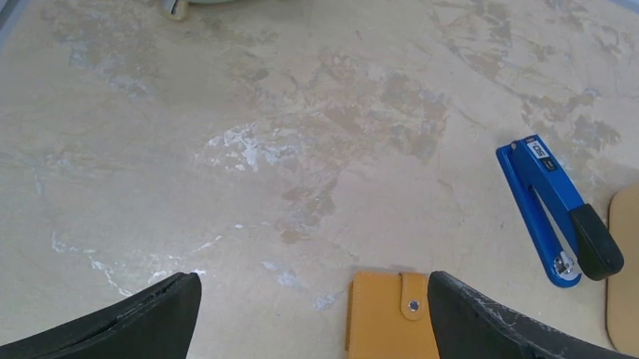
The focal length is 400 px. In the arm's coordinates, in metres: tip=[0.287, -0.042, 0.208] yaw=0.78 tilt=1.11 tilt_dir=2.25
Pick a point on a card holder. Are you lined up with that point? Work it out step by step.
Card holder: pixel (391, 343)
Spot straight below the gripper: (274, 305)
Offset right in the picture ≈ 0.096 m
Offset up in the picture ≈ -0.031 m
Picture right, in the arm's axes = (cos(yaw), sin(yaw)) = (cos(0.78), sin(0.78)) = (0.711, 0.703)
Picture up, in the arm's axes = (-sin(yaw), cos(yaw)) = (-0.703, 0.711)
Move = offset right × picture right + offset up × picture up = 0.096 × (0.711, 0.703) + (-0.031) × (-0.703, 0.711) = (0.090, 0.045) m
New position = tip + move = (0.287, -0.042) + (0.090, 0.045) = (0.377, 0.003) m
Length of the move = √(0.090² + 0.045²) = 0.101 m
Lined up (within 0.02 m)? 0.101 ≥ 0.02, so no
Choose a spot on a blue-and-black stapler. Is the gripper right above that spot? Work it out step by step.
Blue-and-black stapler: pixel (537, 178)
Spot straight below the gripper: (274, 305)
Offset right in the picture ≈ 0.236 m
Offset up in the picture ≈ 0.117 m
Picture right, in the arm's axes = (cos(yaw), sin(yaw)) = (cos(0.78), sin(0.78)) = (0.711, 0.703)
Picture up, in the arm's axes = (-sin(yaw), cos(yaw)) = (-0.703, 0.711)
Move = offset right × picture right + offset up × picture up = 0.236 × (0.711, 0.703) + 0.117 × (-0.703, 0.711) = (0.086, 0.249) m
New position = tip + move = (0.287, -0.042) + (0.086, 0.249) = (0.373, 0.207) m
Length of the move = √(0.086² + 0.249²) = 0.263 m
Lined up (within 0.02 m)? 0.263 ≥ 0.02, so no
